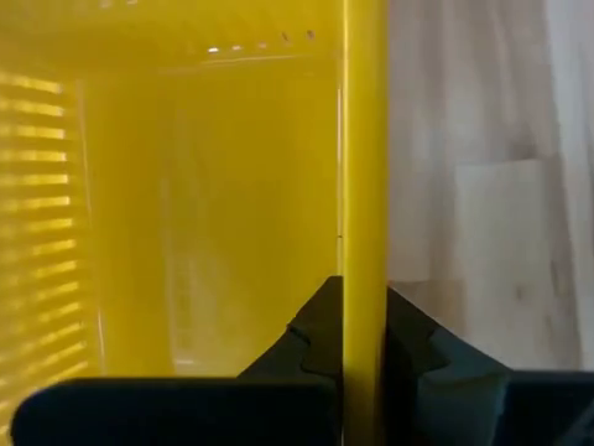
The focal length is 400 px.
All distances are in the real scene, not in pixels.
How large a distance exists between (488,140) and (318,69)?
79 millimetres

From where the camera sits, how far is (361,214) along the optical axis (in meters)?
0.07

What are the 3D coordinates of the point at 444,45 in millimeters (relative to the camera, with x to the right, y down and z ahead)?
(66, -79, 174)

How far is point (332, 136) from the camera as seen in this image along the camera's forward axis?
17.4 centimetres

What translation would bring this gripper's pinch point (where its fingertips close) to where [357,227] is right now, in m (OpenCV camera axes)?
(-0.006, -0.019, -0.044)

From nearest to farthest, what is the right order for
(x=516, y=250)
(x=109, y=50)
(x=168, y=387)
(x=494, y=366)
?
(x=168, y=387) → (x=494, y=366) → (x=516, y=250) → (x=109, y=50)

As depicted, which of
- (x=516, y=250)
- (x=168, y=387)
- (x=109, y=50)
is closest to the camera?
(x=168, y=387)

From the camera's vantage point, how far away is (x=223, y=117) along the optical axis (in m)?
0.18

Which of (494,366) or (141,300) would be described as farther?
(141,300)

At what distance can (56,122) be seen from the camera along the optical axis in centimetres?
19.4

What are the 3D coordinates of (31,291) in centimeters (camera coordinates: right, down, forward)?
(-11.7, 3.0, 18.1)

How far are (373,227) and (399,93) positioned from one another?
0.13 meters

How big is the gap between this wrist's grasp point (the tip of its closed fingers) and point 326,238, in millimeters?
69

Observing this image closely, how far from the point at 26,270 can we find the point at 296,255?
11.8 centimetres

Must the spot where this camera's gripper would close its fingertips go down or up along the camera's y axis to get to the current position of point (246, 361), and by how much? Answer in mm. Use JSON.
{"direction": "down", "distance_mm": 44}

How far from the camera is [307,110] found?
0.18 m

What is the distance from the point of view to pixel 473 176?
0.17 meters

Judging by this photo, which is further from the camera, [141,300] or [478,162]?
[141,300]

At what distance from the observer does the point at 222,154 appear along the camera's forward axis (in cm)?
18.6

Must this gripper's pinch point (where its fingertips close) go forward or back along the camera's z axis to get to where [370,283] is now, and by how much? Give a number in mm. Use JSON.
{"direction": "back", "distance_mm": 43}

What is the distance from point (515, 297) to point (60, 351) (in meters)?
0.20

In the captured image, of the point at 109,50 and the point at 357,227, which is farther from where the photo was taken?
the point at 109,50

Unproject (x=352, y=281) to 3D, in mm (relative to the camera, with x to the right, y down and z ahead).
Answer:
(9, 10, 65)

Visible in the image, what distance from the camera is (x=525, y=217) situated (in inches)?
6.28

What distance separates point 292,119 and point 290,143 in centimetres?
1.0

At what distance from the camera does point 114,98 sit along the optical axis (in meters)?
0.20
